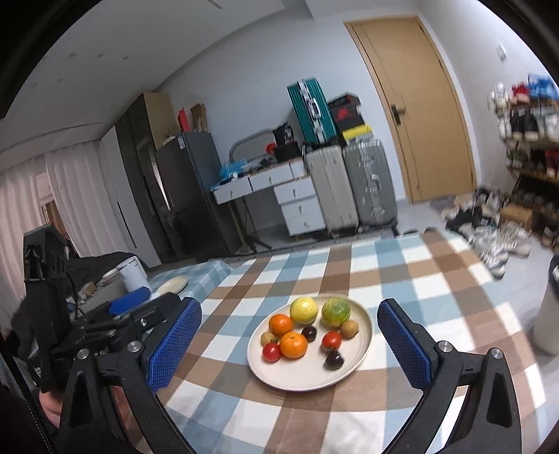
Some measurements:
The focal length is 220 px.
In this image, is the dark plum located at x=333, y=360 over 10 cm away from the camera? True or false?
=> true
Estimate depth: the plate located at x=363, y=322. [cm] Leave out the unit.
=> 30.4
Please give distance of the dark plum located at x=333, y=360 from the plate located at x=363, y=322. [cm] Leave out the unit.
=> 8.7
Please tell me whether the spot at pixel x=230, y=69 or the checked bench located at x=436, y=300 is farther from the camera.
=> spot at pixel x=230, y=69
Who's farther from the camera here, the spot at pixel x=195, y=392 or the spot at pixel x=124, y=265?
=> spot at pixel x=124, y=265
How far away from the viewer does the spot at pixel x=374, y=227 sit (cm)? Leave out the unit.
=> 179.1
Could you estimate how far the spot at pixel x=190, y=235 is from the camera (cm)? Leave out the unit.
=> 236.4
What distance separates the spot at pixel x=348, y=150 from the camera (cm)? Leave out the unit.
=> 160.9
